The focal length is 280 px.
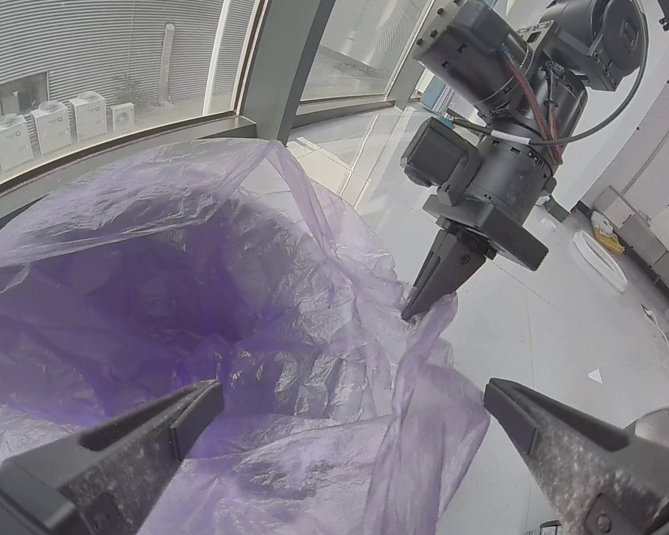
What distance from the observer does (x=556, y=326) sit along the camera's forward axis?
0.725 metres

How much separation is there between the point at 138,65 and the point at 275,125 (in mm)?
373

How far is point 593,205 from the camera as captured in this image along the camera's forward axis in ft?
8.121

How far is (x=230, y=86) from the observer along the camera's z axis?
64.3cm

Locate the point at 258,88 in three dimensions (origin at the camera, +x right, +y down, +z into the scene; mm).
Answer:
(-201, -464, 640)

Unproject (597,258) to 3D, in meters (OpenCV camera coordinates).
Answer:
(1.636, -0.032, 1.351)

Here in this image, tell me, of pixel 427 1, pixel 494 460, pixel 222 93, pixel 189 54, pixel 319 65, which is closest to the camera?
pixel 494 460

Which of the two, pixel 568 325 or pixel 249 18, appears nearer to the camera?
pixel 249 18

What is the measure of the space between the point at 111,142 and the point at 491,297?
0.945m

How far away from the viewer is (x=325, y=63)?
949 mm

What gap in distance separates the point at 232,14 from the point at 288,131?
0.342 meters

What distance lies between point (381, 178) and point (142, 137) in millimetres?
689

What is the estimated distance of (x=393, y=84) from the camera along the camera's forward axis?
1.756 meters

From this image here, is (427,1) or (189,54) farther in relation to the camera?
(427,1)

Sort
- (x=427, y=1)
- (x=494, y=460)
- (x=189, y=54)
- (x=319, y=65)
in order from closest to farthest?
1. (x=494, y=460)
2. (x=189, y=54)
3. (x=319, y=65)
4. (x=427, y=1)

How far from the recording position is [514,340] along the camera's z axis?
60.0cm

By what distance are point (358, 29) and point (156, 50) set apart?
92.2 centimetres

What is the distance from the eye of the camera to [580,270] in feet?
3.910

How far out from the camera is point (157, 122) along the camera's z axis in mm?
525

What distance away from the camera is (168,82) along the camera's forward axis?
484 millimetres

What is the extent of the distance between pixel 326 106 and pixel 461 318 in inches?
39.41

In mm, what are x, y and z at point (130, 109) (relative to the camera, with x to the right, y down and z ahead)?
(-418, -312, 446)

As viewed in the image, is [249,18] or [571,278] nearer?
[249,18]
